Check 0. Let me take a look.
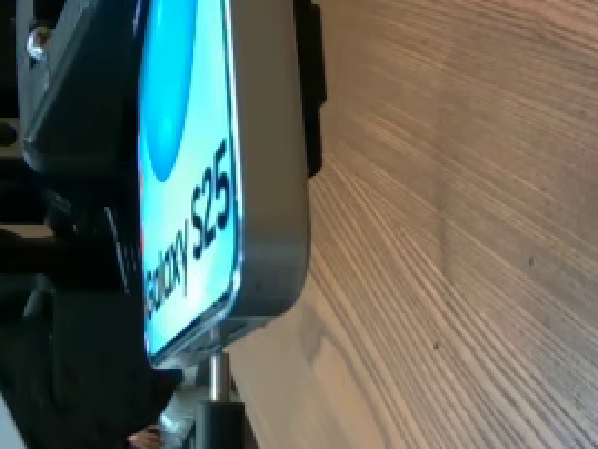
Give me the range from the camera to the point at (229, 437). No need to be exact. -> Maybe 0.09 m.
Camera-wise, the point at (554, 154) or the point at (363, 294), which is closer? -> The point at (554, 154) is nearer the lens.
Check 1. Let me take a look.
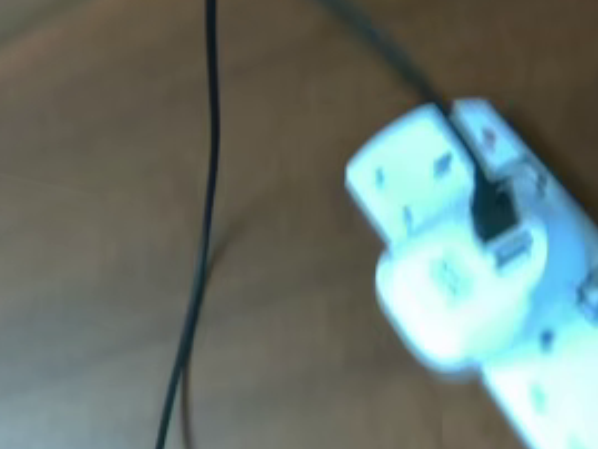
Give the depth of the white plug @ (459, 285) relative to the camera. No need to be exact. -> About 0.25 m from the camera.
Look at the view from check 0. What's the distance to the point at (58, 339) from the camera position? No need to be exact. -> 0.24 m from the camera.
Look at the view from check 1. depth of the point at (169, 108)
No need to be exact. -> Close to 0.39 m.
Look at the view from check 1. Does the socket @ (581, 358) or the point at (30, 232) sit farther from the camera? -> Looks like the point at (30, 232).
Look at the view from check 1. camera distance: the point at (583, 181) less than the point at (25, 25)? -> yes
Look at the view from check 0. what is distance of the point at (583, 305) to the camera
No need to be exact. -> Its depth is about 0.28 m.
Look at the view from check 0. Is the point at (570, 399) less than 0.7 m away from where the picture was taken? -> yes
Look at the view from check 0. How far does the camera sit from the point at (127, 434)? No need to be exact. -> 0.26 m, roughly.
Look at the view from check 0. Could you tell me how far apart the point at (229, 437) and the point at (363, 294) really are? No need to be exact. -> Somewhere around 0.36 m.
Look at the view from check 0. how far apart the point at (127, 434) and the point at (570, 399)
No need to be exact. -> Close to 0.17 m.
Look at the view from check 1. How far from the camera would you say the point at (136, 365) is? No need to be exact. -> Depth: 0.35 m.
